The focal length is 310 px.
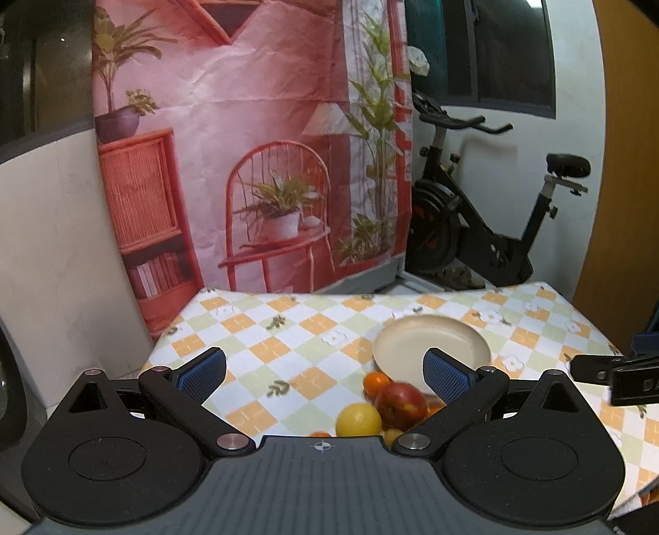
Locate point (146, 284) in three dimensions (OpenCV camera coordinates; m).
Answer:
(-0.508, 0.016, 0.782)

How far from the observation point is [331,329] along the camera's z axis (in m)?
0.57

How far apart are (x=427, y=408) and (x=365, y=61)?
1.21 m

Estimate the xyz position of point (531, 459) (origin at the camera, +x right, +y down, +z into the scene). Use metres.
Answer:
(0.043, 0.038, 0.045)

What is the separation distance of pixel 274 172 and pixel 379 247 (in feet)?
2.15

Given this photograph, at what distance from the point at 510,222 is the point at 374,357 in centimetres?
135.1

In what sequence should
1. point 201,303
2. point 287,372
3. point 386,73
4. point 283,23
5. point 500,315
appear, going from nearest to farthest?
1. point 287,372
2. point 500,315
3. point 201,303
4. point 283,23
5. point 386,73

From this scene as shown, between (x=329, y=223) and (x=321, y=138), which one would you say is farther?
(x=329, y=223)

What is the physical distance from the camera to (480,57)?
124.0 centimetres

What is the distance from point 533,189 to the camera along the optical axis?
48.07 inches

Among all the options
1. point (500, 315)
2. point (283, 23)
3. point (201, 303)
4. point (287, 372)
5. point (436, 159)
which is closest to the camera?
point (287, 372)

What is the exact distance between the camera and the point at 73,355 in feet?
2.98

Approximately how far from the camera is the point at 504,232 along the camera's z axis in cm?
141.9

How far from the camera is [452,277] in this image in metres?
1.61

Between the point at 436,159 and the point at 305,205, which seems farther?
the point at 436,159

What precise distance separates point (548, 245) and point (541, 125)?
61.0 cm

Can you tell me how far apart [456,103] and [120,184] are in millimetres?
1739

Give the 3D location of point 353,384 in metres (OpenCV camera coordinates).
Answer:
(0.045, 0.160, 0.444)

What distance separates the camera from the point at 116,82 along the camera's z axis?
53.0cm

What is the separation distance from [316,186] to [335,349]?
0.71 meters

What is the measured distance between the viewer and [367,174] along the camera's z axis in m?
1.21

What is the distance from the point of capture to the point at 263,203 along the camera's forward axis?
3.151 feet

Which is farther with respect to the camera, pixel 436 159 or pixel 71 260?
pixel 436 159
